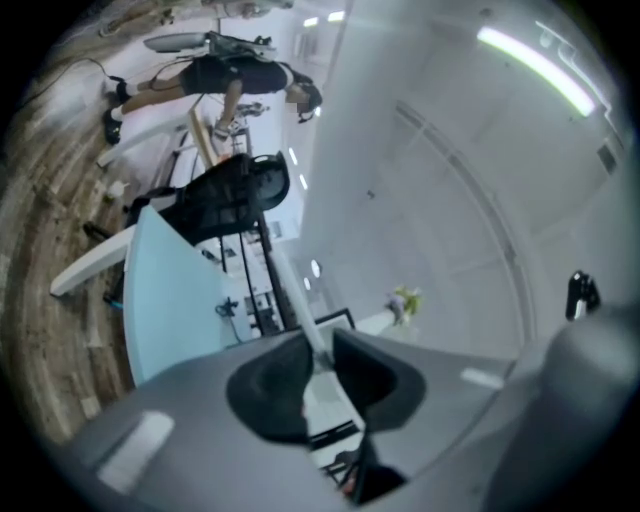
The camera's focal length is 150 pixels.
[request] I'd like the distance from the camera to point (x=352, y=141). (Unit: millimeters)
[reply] Point (x=352, y=141) lies at roughly 2210 millimeters from the camera.
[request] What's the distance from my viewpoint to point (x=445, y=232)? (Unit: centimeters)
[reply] Point (x=445, y=232) has a depth from the camera of 191.2 centimeters.
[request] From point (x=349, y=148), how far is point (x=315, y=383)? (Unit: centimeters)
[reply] Point (x=349, y=148) and point (x=315, y=383) sit about 308.1 centimeters from each other.
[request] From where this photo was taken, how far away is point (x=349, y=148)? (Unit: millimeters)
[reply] Point (x=349, y=148) sits 2317 millimeters from the camera.
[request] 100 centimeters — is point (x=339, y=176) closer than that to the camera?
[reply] No
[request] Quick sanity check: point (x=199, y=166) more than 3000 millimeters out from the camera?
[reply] No
